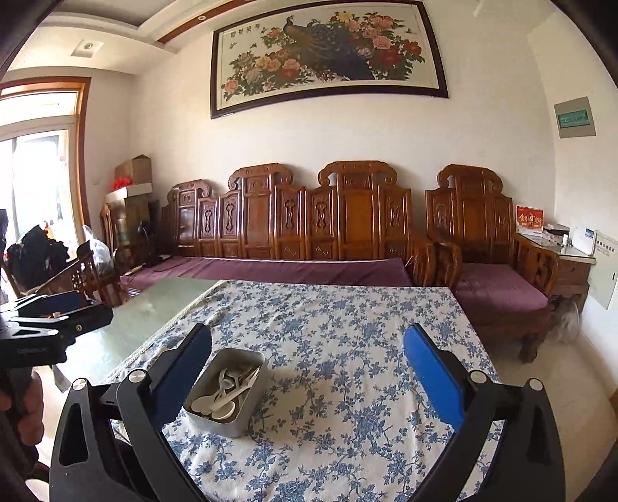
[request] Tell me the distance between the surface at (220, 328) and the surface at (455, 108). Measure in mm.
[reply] About 1873 millimetres.
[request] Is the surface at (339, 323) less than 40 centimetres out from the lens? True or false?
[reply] False.
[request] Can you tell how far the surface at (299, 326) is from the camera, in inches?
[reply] About 27.4 inches.
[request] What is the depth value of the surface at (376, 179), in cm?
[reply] About 144.2 centimetres.
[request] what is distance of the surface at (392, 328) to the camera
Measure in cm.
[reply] About 64.6 centimetres.
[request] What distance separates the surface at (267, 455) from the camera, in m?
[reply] About 0.306 metres.
